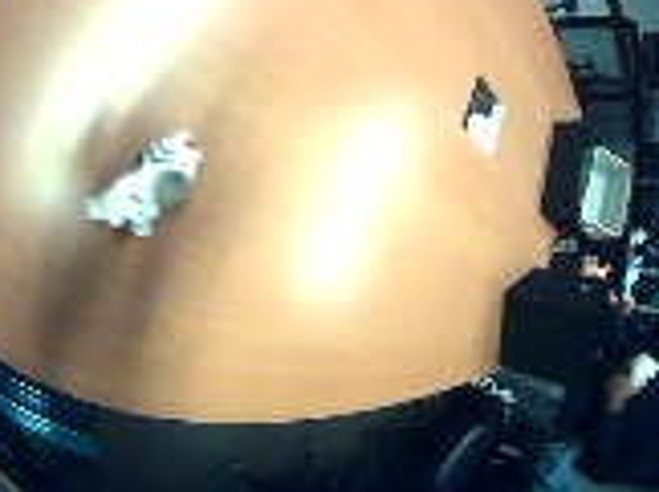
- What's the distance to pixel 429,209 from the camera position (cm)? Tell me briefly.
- Depth: 56.4 cm.
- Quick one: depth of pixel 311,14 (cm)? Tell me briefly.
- About 34.8 cm from the camera.
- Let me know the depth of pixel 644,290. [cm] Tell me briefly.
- 247.6 cm from the camera.
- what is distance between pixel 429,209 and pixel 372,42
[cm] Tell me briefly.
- roughly 32.7 cm
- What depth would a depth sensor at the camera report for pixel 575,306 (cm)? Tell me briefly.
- About 61.6 cm.
